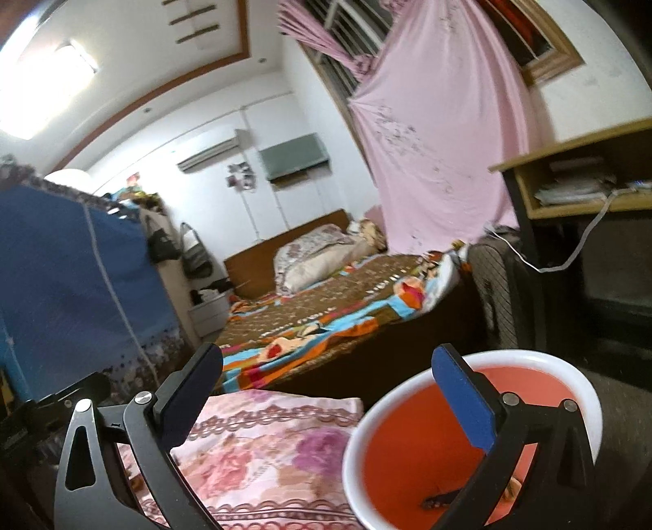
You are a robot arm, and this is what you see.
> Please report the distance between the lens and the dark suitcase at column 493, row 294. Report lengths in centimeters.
approx. 66.0 cm
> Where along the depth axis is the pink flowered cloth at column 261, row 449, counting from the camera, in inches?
approx. 8.7 in
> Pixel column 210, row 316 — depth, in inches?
approx. 84.5 in
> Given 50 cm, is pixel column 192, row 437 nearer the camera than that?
yes
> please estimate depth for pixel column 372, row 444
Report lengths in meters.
approx. 0.234 m
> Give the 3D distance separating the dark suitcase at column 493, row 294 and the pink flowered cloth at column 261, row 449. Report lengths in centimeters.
approx. 76.1 cm
